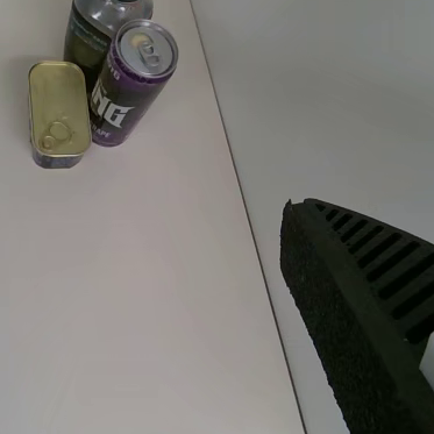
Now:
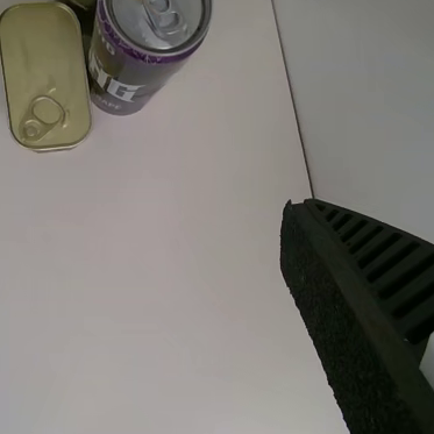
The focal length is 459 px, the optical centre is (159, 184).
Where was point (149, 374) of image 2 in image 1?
[126, 347]
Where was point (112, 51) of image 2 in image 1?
[117, 77]
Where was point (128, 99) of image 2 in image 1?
[118, 124]
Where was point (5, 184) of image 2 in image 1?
[18, 190]
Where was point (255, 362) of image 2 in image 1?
[210, 342]
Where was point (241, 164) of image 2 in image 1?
[194, 188]
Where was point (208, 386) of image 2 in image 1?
[174, 361]
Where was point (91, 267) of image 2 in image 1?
[81, 256]
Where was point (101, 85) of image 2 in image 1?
[101, 113]
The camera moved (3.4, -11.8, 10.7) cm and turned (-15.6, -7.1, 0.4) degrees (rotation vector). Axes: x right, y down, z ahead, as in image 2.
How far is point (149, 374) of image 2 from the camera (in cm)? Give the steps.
Same point in image 1: (126, 347)
Lens distortion: small
Without the rotation = (126, 347) rotated by (15.6, 7.1, -0.4) degrees = (184, 215)
Shift in y = 215 - 374 = -159 px
Pixels from centre = 215 - 184 = 31 px
Depth = (focal length · move down - pixels from centre · move ahead) / shift = (459 · (-11.8) - 31 · 10.7) / (-159) = (-5416.2 - 331.7) / (-159) = -5747.9 / (-159) = 36.2 cm
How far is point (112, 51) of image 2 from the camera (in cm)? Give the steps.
Same point in image 1: (117, 77)
Lens distortion: small
Without the rotation = (117, 77) rotated by (15.6, 7.1, -0.4) degrees = (172, -67)
Shift in y = -67 - 51 = -118 px
Pixels from centre = -67 - 184 = -251 px
Depth = (focal length · move down - pixels from centre · move ahead) / shift = (459 · (-11.8) - (-251) · 10.7) / (-118) = (-5416.2 - (-2685.7)) / (-118) = -2730.5 / (-118) = 23.1 cm
